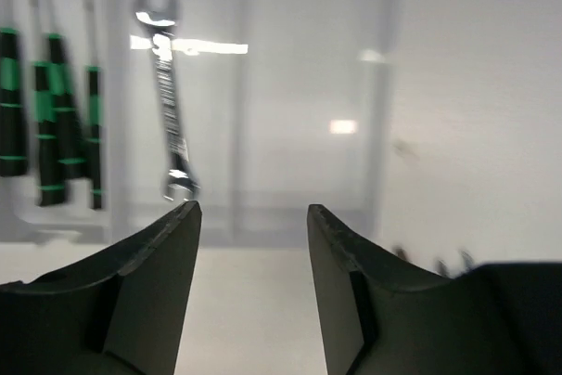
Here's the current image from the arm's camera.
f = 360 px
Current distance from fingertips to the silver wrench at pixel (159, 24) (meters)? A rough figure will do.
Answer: 0.16
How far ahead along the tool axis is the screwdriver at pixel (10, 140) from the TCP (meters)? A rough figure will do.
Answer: 0.08
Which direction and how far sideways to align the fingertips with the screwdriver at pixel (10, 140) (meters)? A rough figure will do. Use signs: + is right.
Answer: -0.17
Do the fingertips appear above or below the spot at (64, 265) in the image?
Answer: above
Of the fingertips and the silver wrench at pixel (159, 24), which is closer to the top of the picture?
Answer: the silver wrench at pixel (159, 24)
